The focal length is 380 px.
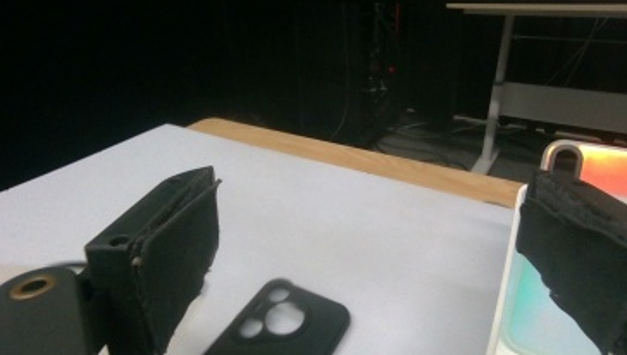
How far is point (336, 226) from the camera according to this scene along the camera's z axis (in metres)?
0.390

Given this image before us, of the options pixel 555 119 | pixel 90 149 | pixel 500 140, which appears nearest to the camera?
pixel 90 149

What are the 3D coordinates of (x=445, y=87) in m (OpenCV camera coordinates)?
(0.612, -0.420, 1.701)

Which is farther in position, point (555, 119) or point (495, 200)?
point (555, 119)

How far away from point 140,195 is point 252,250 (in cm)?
19.4

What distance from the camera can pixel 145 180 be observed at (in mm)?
504

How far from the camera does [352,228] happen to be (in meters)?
0.386

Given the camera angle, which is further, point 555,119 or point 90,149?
point 555,119

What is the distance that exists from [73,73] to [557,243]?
4.183 feet

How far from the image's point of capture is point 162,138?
624 millimetres

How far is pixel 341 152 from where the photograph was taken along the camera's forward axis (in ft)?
1.915

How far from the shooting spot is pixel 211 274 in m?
0.342

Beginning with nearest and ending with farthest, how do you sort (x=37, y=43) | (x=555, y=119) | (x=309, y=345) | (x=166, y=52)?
(x=309, y=345)
(x=37, y=43)
(x=166, y=52)
(x=555, y=119)

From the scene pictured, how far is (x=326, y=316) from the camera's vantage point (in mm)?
286

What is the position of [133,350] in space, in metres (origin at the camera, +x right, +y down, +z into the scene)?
(-0.032, 0.031, 0.068)

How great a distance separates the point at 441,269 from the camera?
32.6 cm

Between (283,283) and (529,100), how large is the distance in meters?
1.595

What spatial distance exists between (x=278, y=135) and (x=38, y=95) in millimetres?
769

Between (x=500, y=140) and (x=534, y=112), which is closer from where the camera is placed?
(x=534, y=112)

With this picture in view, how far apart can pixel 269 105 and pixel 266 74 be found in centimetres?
14.6

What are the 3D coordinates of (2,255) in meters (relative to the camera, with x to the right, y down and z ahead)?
(-0.309, 0.078, 0.386)

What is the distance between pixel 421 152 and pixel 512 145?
0.483 meters

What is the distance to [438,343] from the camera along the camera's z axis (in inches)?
10.42
